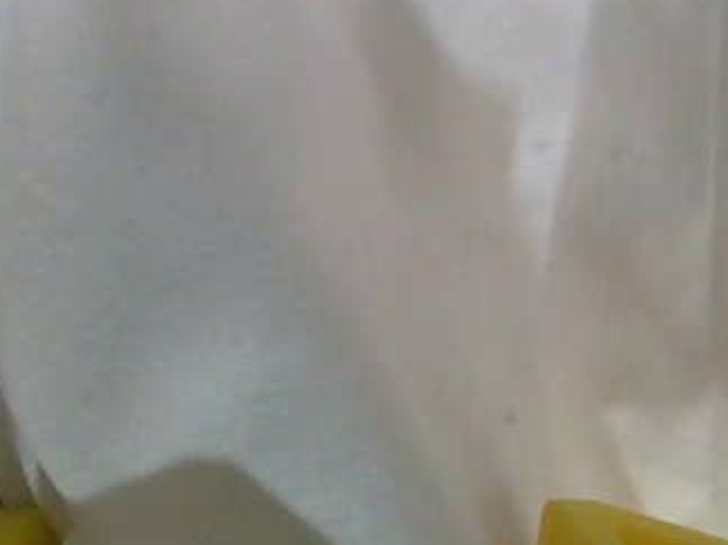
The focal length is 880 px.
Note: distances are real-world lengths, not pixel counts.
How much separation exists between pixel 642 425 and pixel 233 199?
79 millimetres

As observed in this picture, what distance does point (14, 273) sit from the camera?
73mm

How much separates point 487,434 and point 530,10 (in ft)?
0.173

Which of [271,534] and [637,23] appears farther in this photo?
[637,23]

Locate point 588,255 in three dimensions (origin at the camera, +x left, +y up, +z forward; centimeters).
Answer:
(-3.0, 0.2, 12.2)

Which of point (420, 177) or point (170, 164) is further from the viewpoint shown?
point (420, 177)

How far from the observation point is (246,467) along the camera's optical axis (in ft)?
0.261

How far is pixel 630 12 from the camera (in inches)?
4.74

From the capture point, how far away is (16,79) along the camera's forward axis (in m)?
0.069

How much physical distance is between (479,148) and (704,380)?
0.181 ft

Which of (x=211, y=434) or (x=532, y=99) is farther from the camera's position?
(x=532, y=99)

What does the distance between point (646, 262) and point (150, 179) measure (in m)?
0.076

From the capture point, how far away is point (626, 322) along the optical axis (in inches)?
5.00

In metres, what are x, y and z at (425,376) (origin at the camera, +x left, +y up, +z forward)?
(-0.006, -0.011, 0.097)

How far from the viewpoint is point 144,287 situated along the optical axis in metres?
0.078

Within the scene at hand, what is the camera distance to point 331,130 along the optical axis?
0.089m

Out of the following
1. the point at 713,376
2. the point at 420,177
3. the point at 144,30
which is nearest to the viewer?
the point at 144,30

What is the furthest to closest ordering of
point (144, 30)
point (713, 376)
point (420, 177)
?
1. point (713, 376)
2. point (420, 177)
3. point (144, 30)

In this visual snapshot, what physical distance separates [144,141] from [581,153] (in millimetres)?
65

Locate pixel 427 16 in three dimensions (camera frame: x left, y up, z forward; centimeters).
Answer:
(-0.7, 3.0, 10.1)

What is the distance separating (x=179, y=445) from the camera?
7.9 cm

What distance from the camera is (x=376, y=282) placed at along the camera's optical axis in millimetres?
92

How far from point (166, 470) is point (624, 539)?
0.042 metres
